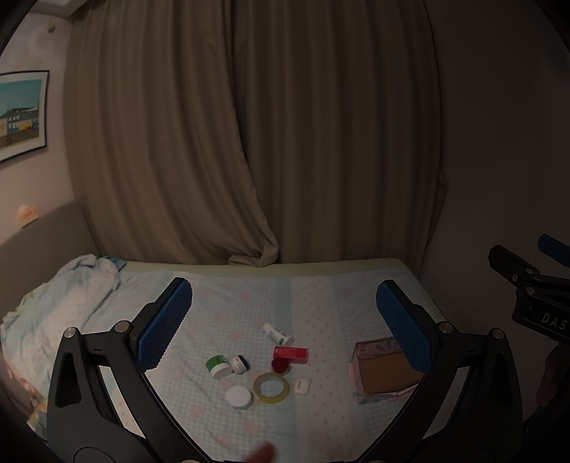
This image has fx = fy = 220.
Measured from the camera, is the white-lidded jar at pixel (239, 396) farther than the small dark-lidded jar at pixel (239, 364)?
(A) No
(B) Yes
A

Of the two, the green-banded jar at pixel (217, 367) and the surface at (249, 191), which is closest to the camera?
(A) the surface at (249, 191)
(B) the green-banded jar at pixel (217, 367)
B

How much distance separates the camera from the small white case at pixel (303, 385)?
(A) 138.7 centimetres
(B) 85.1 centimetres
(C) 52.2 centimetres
C

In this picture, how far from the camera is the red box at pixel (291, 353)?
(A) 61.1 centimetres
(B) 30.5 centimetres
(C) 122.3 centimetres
A

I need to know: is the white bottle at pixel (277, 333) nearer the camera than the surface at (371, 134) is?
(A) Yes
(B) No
A

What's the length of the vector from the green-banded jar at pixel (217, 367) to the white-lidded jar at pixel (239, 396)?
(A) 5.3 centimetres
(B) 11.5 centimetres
B

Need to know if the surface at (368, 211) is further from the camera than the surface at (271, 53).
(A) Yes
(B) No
A

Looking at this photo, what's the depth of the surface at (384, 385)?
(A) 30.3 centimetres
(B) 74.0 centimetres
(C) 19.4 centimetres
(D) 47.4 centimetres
D

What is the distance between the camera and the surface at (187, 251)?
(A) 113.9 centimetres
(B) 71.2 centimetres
A

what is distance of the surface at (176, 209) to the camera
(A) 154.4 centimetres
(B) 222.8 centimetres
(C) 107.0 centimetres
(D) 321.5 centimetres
C

